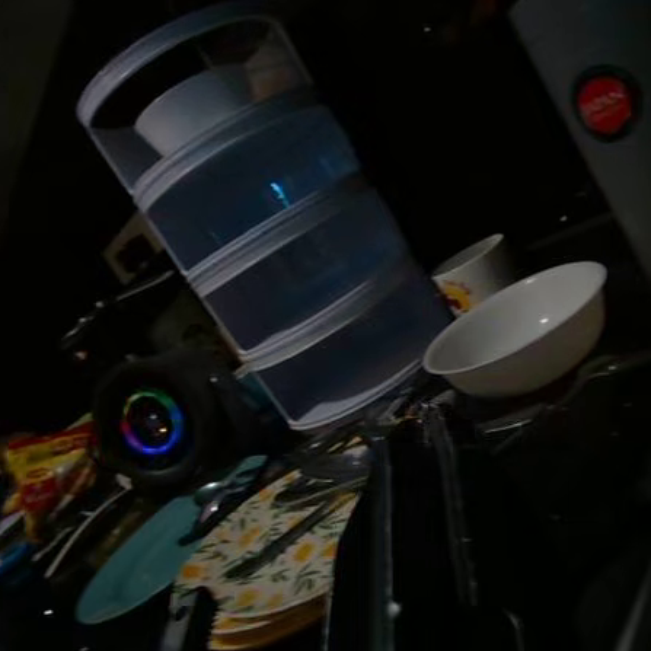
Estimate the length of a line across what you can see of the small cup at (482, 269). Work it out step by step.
Actual span ≈ 7.4 cm
Endpoints: (443, 293), (507, 255)
Apparent span = √((507 - 443)² + (293 - 255)²) = 74 px
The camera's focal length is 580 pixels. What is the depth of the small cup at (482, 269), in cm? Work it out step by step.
Depth = focal length × actual span / apparent span = 580 × 7.4 / 74 = 58.0 cm
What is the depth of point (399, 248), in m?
0.637
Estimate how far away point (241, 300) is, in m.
0.611
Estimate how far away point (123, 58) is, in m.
0.534
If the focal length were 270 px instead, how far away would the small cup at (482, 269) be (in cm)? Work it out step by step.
Depth = focal length × actual span / apparent span = 270 × 7.4 / 74 = 27.0 cm
